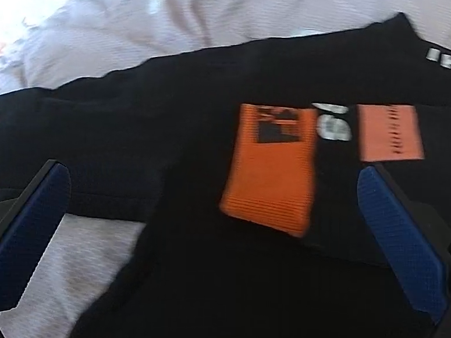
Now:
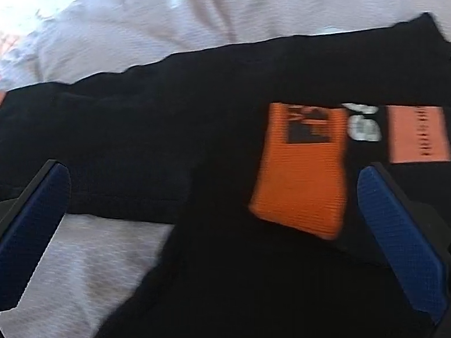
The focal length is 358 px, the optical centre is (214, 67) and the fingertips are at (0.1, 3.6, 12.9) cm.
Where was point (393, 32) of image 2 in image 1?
[367, 33]
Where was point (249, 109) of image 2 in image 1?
[224, 111]
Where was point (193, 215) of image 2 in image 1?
[167, 216]
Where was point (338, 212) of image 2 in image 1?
[306, 209]
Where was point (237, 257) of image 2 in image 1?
[208, 254]
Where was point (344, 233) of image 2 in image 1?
[313, 231]
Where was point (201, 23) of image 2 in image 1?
[178, 28]
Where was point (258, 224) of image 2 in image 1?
[228, 222]
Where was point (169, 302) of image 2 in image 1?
[141, 297]
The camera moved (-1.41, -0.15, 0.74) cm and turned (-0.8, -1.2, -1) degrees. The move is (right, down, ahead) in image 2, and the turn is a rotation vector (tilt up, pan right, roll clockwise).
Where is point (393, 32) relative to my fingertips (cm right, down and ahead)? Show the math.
In image 1: (367, 33)
Lens distortion: too large to triangulate
Depth ≈ 27.1 cm
Right of the camera ≈ 14.9 cm
Down from the camera ≈ -2.9 cm
Offset = (right, down, depth) - fingertips = (14.9, -2.9, 27.1) - (0.1, 3.6, 12.9) = (14.8, -6.5, 14.2) cm
Is that point where the fingertips would close? no
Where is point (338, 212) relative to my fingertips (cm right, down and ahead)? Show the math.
In image 1: (306, 209)
Lens distortion: too large to triangulate
Depth ≈ 17.5 cm
Right of the camera ≈ 6.8 cm
Down from the camera ≈ 7.9 cm
Offset = (right, down, depth) - fingertips = (6.8, 7.9, 17.5) - (0.1, 3.6, 12.9) = (6.7, 4.3, 4.6) cm
Is that point where the fingertips would close? no
